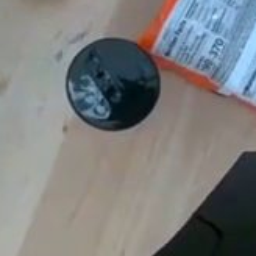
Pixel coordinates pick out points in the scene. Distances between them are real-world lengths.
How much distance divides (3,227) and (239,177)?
28.7cm

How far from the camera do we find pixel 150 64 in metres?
0.241

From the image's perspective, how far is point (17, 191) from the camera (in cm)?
35.3

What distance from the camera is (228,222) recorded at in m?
0.072

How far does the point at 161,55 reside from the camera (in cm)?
32.5

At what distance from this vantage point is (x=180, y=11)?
1.016ft

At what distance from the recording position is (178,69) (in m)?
0.333

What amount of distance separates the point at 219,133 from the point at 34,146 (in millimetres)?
124

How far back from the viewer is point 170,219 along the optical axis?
0.352 m

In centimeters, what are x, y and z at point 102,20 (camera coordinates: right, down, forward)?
(-1.7, -7.3, 34.9)

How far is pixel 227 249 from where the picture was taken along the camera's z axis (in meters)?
0.065

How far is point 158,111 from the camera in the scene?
350 millimetres

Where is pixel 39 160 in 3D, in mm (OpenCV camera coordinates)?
(-56, 20, 352)

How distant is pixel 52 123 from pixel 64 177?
0.036 m

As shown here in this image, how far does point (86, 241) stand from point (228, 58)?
154 mm

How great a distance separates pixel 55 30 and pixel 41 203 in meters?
0.115

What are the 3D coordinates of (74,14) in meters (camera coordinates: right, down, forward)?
(-0.035, -0.077, 0.349)
